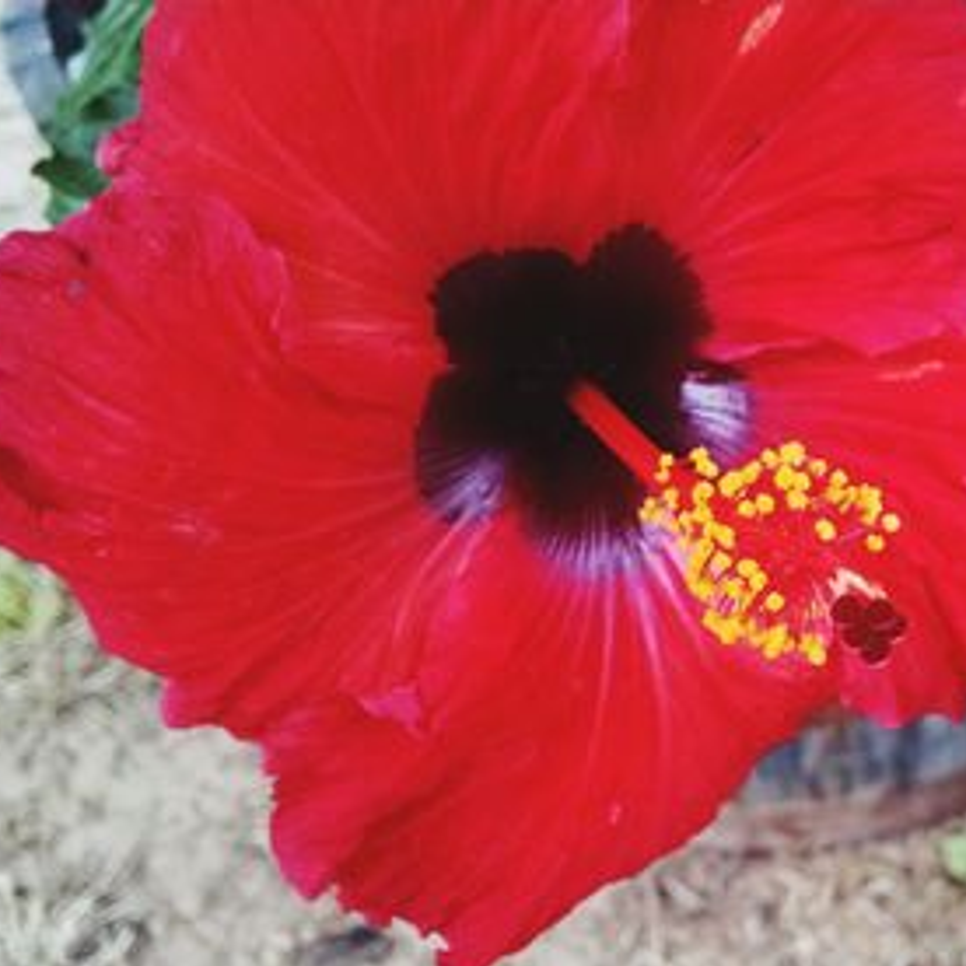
- the red petal at <187, 460> observed depth: 30.6 cm
- closest to lens, the dark red flower center at <537, 369> or the spot at pixel <173, 456>: the spot at pixel <173, 456>
- the spot at pixel <383, 271> depth: 32.1 cm
- the spot at pixel <288, 677> camera range: 32.3 cm
- Distance (the spot at pixel <383, 271>, the spot at pixel <173, 456>): 3.5 cm
- the spot at pixel <376, 607> distance from viewpoint: 33.0 cm
